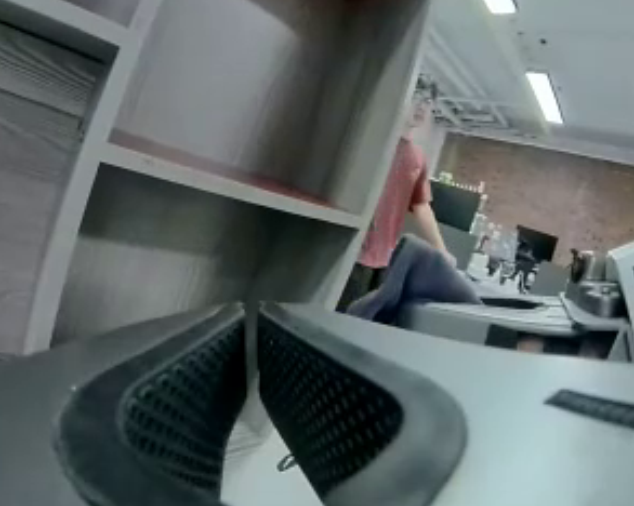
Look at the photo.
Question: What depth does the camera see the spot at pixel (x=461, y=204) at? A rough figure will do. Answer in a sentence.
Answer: The camera is 90 inches from the spot at pixel (x=461, y=204).

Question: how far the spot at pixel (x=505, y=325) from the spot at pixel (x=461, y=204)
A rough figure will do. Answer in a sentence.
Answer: It comes to 92 inches.

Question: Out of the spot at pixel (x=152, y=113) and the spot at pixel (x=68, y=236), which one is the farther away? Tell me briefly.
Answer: the spot at pixel (x=152, y=113)

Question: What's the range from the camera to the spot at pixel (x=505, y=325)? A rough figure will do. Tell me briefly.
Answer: Close to 7 inches.

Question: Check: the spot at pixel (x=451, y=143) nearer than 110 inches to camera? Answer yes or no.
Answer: No.

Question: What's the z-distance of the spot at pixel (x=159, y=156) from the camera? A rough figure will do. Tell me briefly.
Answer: 7 inches from the camera.

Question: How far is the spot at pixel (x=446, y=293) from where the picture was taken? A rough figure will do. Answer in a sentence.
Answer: It's roughly 9 inches from the lens.

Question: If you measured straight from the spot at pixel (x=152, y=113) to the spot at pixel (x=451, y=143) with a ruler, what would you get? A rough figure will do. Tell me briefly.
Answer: Somewhere around 226 inches.

